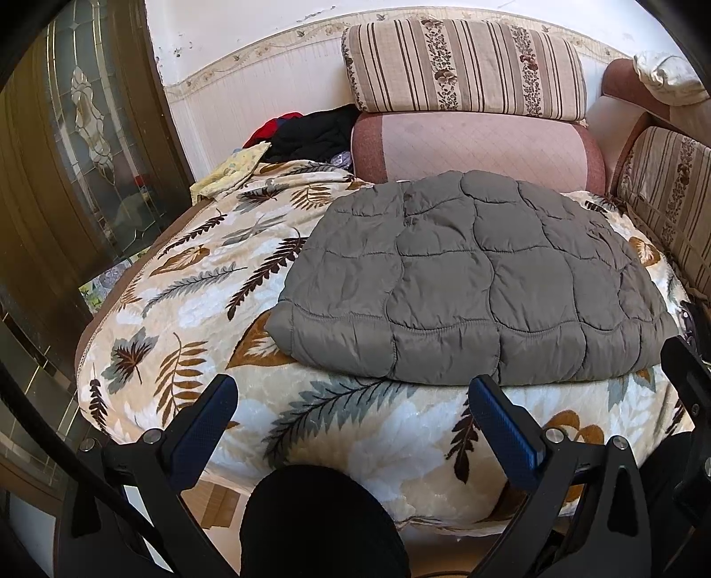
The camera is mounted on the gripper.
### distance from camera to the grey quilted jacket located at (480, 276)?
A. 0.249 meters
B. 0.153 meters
A

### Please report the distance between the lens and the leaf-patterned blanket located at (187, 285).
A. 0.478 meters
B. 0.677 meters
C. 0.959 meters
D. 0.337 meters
A

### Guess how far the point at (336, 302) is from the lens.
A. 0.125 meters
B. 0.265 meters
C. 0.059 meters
B

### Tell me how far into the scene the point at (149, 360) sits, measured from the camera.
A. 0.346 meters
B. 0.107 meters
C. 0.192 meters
A

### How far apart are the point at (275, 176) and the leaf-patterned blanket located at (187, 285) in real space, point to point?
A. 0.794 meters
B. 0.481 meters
B

